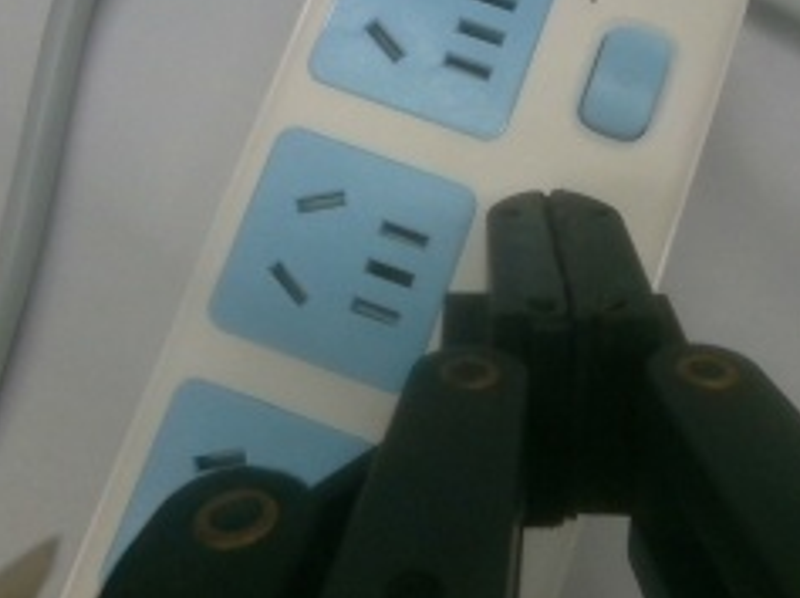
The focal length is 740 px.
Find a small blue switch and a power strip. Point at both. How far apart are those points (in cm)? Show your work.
Small blue switch: at (629, 69), depth ≈ 12.1 cm
Power strip: at (504, 65), depth ≈ 12.1 cm
Difference across the image ≈ 2.1 cm
Depth difference = 12.1 − 12.1 = 0.0 cm
Distance = √(difference across the image² + depth difference²) = √(2.1² + 0.0²) = 2.1 cm
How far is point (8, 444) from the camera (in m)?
0.141
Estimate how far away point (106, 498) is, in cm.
11.2
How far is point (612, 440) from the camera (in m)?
0.078
